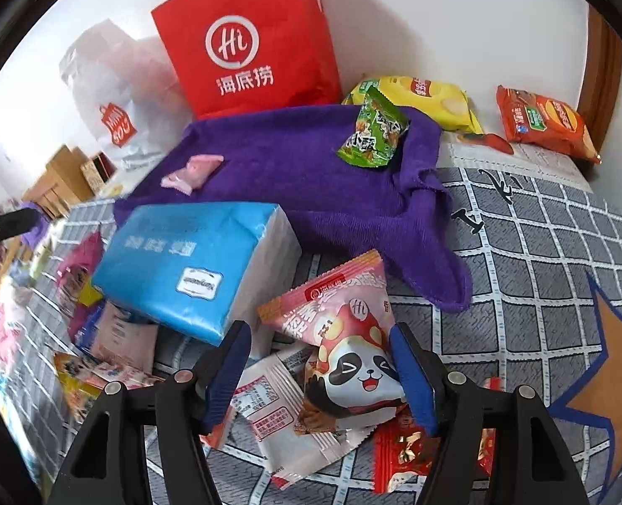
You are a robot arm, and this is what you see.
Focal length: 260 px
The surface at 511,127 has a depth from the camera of 9.7 in.
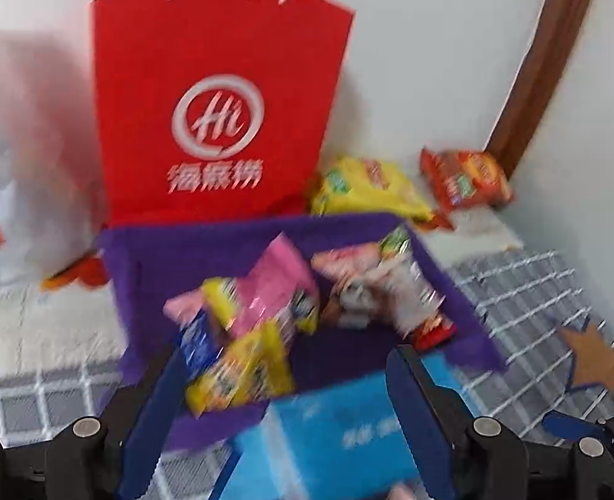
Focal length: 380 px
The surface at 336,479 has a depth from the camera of 8.4 in.
